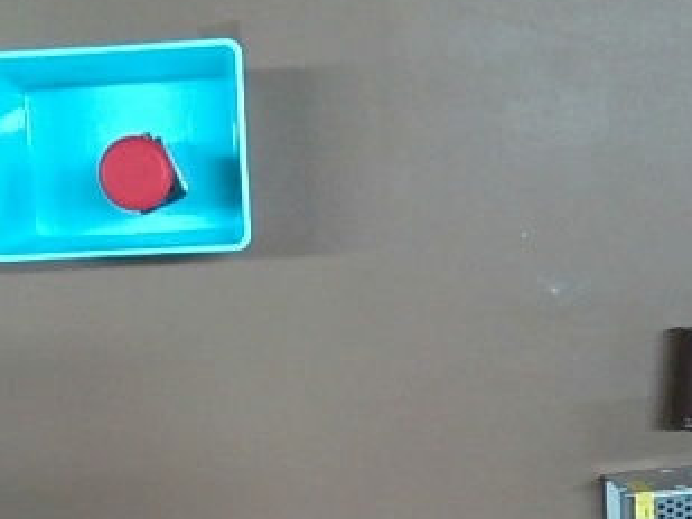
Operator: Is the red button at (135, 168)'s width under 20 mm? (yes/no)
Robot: No.
